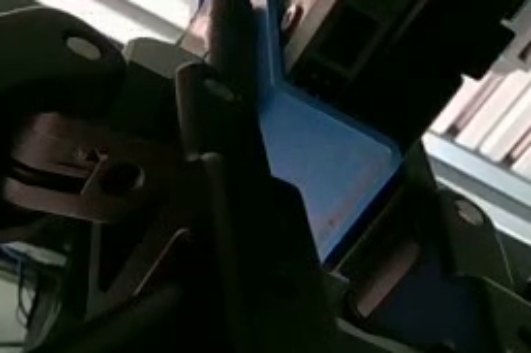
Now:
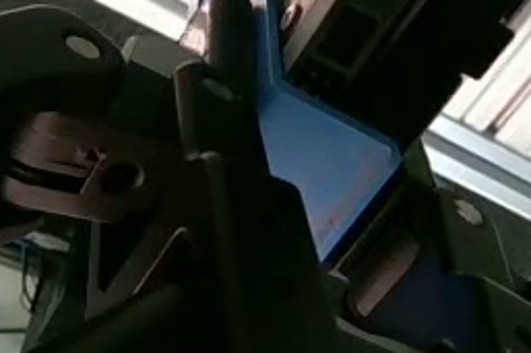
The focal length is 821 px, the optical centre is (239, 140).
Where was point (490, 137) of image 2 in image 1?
[506, 168]
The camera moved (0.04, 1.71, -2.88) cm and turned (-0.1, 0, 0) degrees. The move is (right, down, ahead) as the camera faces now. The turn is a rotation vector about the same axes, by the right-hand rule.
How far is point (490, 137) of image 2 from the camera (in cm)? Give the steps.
Same point in image 1: (506, 168)
Lens distortion: small
Without the rotation = (506, 168) rotated by (0.1, 0, 0) degrees = (506, 167)
Shift in y = 167 - 137 = 30 px
Pixels from centre = 167 - 140 = 27 px
Depth = (focal length * move down - pixels from centre * move ahead) / shift = (821 * 1.71 - 27 * (-2.88)) / 30 = (1403.91 - (-77.76)) / 30 = 1481.67 / 30 = 49.4 cm
